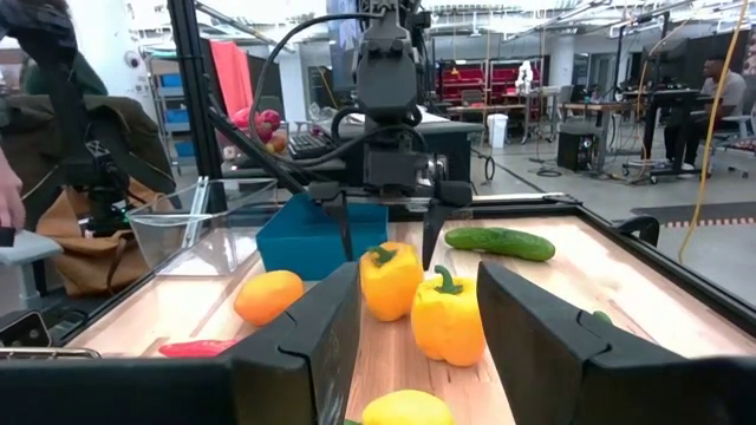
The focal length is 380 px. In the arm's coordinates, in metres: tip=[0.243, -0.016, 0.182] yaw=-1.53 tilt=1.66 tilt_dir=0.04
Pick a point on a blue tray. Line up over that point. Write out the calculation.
Blue tray: pixel (300, 247)
Spot straight below the gripper: below the image
Error right in the image ≈ -0.128 m
Error up in the image ≈ 0.392 m
Image right, in the arm's axes = (cos(yaw), sin(yaw)) = (cos(-1.53), sin(-1.53)) = (0.041, -0.999)
Image up, in the arm's axes = (-sin(yaw), cos(yaw)) = (0.999, 0.041)
Move = error right × image right + error up × image up = -0.128 × (0.041, -0.999) + 0.392 × (0.999, 0.041) = (0.386, 0.144) m
Goal = tip + move = (0.243, -0.016) + (0.386, 0.144) = (0.629, 0.128) m
Distance to move = √(0.386² + 0.144²) = 0.412 m
Lined up already (within 0.02 m)? 0.412 ≥ 0.02, so no
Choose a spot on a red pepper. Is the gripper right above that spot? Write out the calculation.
Red pepper: pixel (197, 348)
Spot straight below the gripper: below the image
Error right in the image ≈ -0.195 m
Error up in the image ≈ 0.220 m
Image right, in the arm's axes = (cos(yaw), sin(yaw)) = (cos(-1.53), sin(-1.53)) = (0.041, -0.999)
Image up, in the arm's axes = (-sin(yaw), cos(yaw)) = (0.999, 0.041)
Move = error right × image right + error up × image up = -0.195 × (0.041, -0.999) + 0.220 × (0.999, 0.041) = (0.212, 0.204) m
Goal = tip + move = (0.243, -0.016) + (0.212, 0.204) = (0.455, 0.188) m
Distance to move = √(0.212² + 0.204²) = 0.294 m
Lined up (within 0.02 m)? 0.294 ≥ 0.02, so no
